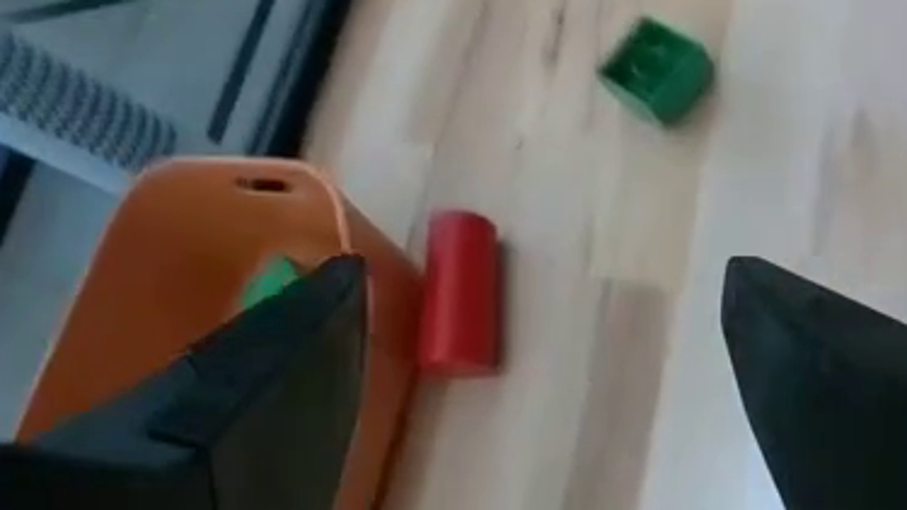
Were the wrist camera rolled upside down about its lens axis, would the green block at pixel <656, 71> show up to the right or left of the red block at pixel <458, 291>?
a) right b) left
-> b
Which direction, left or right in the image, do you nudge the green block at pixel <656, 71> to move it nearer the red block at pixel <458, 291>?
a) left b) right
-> a
